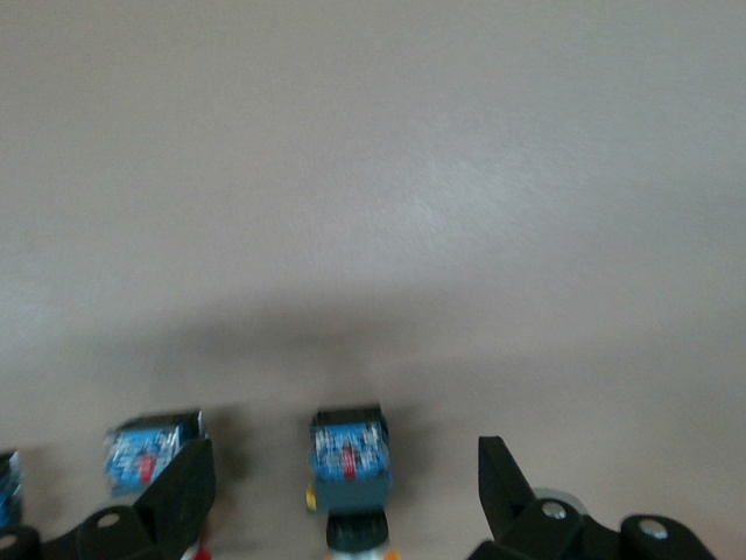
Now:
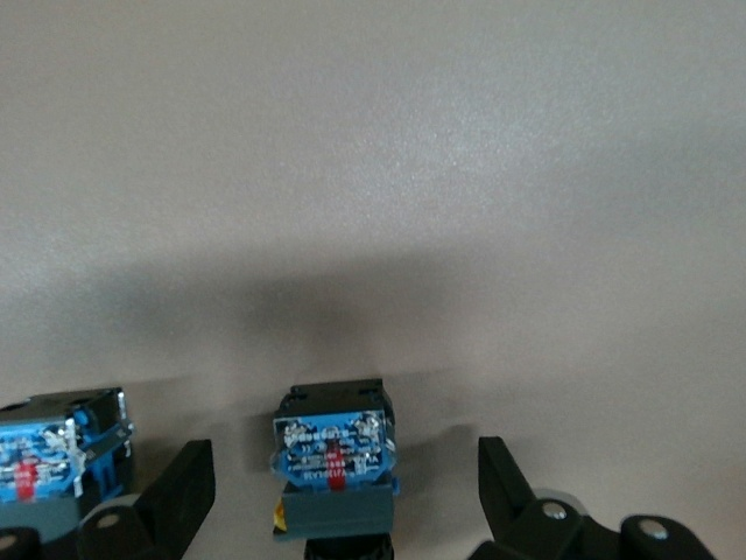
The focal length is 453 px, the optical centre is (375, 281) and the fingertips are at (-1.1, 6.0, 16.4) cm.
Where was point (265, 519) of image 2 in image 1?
[302, 501]
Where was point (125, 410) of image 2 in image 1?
[202, 425]
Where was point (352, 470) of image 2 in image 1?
[360, 468]
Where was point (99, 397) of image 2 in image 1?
[189, 414]
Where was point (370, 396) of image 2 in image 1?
[371, 413]
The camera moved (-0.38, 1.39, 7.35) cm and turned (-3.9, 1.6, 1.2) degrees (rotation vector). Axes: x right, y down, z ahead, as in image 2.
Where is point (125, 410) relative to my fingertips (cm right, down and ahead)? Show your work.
In image 1: (202, 425)
Lens distortion: small
Without the rotation = (202, 425) rotated by (3.9, -1.6, -1.2) degrees = (194, 397)
Shift in x = 194 − 125 = 69 px
Pixels from centre = 194 − 375 = -181 px
Depth = (focal length × move right − pixels from centre × move ahead) / shift = (453 × (-0.38) − (-181) × 7.35) / 69 = (-172.14 − (-1330.35)) / 69 = 1158.21 / 69 = 16.8 cm
Right of the camera = (x − centre x) × depth / focal length = (125 − 375) × 16.8 / 453 = -9.3 cm
Down from the camera = (y − centre y) × depth / focal length = (410 − 281) × 16.8 / 453 = 4.8 cm
Offset = (right, down, depth) − fingertips = (-9.3, 4.8, 16.8) − (-1.1, 6.0, 16.4) = (-8.2, -1.2, 0.4) cm
Between the fingers? no
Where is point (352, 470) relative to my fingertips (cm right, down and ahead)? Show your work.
In image 1: (360, 468)
Lens distortion: small
Without the rotation = (360, 468) rotated by (3.9, -1.6, -1.2) degrees = (351, 433)
Shift in y = 433 − 470 = -37 px
Pixels from centre = 433 − 281 = 152 px
Depth = (focal length × move down − pixels from centre × move ahead) / shift = (453 × 1.39 − 152 × 7.35) / (-37) = (629.67 − 1117.2) / (-37) = -487.53 / (-37) = 13.2 cm
Right of the camera = (x − centre x) × depth / focal length = (352 − 375) × 13.2 / 453 = -0.7 cm
Down from the camera = (y − centre y) × depth / focal length = (470 − 281) × 13.2 / 453 = 5.5 cm
Offset = (right, down, depth) − fingertips = (-0.7, 5.5, 13.2) − (-1.1, 6.0, 16.4) = (0.4, -0.5, -3.2) cm
Between the fingers? maybe
